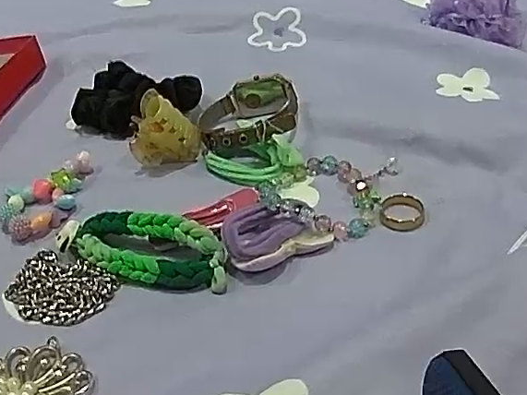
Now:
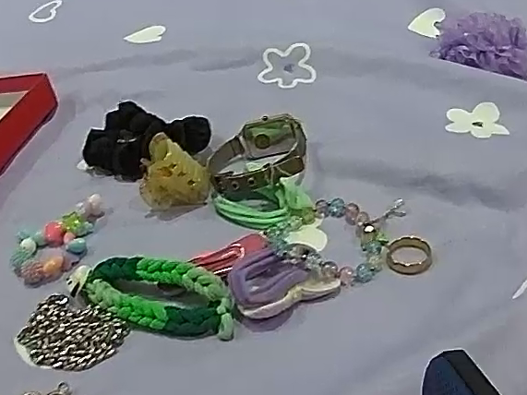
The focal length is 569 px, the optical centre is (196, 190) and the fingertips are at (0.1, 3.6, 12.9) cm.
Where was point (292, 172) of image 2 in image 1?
[284, 129]
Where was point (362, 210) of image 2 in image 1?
[354, 168]
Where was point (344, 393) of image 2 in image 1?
[338, 347]
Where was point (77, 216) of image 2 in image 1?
[65, 173]
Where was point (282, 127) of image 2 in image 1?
[274, 88]
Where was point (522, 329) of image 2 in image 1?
[516, 285]
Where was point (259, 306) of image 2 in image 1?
[252, 259]
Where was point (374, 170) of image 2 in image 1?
[365, 129]
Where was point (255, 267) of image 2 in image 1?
[247, 221]
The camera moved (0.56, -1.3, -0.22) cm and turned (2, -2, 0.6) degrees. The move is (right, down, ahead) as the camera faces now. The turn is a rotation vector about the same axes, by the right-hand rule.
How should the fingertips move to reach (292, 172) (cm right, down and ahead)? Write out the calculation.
Match in image 1: (284, 129)
Lens distortion: small
Without the rotation = (284, 129) rotated by (-2, 2, -0.6) degrees = (304, 148)
Parallax in y = 148 − 172 = -24 px
Pixels from centre = 148 − 190 = -42 px
Depth = (focal length × move down − pixels from centre × move ahead) ÷ parallax = (569 × (-1.3) − (-42) × (-0.22)) ÷ (-24) = (-739.7 − 9.24) ÷ (-24) = -748.94 ÷ (-24) = 31.2 cm
Right of the camera = (x − centre x) × depth ÷ focal length = (292 − 196) × 31.2 ÷ 569 = 5.3 cm
Down from the camera = (y − centre y) × depth ÷ focal length = (172 − 190) × 31.2 ÷ 569 = -1.0 cm
Offset = (right, down, depth) − fingertips = (5.3, -1.0, 31.2) − (0.1, 3.6, 12.9) = (5.2, -4.6, 18.3) cm
Between the fingers? no
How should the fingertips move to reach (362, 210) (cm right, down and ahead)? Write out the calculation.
Match in image 1: (354, 168)
Lens distortion: small
Without the rotation = (354, 168) rotated by (-2, 2, -0.6) degrees = (375, 186)
Parallax in y = 186 − 210 = -24 px
Pixels from centre = 186 − 190 = -4 px
Depth = (focal length × move down − pixels from centre × move ahead) ÷ parallax = (569 × (-1.3) − (-4) × (-0.22)) ÷ (-24) = (-739.7 − 0.88) ÷ (-24) = -740.58 ÷ (-24) = 30.9 cm
Right of the camera ≈ 9.3 cm
Down from the camera ≈ 1.1 cm
Offset = (right, down, depth) − fingertips = (9.3, 1.1, 30.9) − (0.1, 3.6, 12.9) = (9.2, -2.5, 18.0) cm
Between the fingers? no
